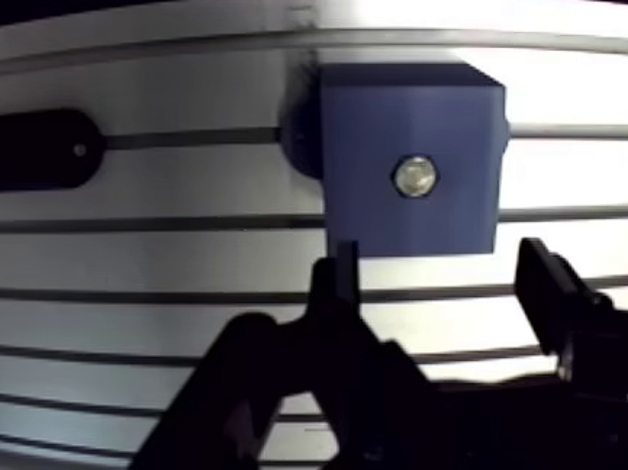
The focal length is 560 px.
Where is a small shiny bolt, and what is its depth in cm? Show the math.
Position in the image: (415, 174)
Opposite edges: (393, 176), (437, 176)
Apparent size = 437 - 393 = 44 px
Actual size ~ 1.8 cm
Depth = focal length * actual size / apparent size = 560 * 1.8 / 44 = 22.9 cm
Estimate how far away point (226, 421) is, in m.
0.096
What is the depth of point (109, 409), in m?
0.369
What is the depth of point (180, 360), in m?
0.352
